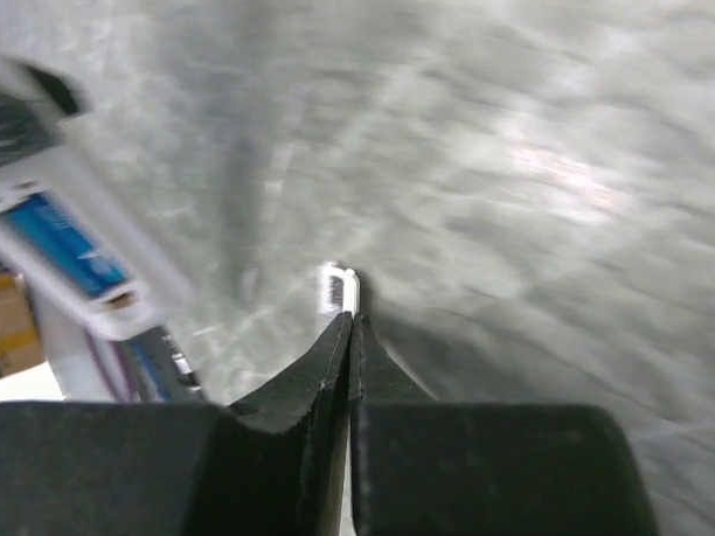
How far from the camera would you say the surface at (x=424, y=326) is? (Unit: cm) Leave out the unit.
14.0
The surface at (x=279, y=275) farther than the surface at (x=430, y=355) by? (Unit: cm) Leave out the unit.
5.2
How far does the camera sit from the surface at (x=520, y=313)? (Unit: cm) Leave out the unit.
11.5
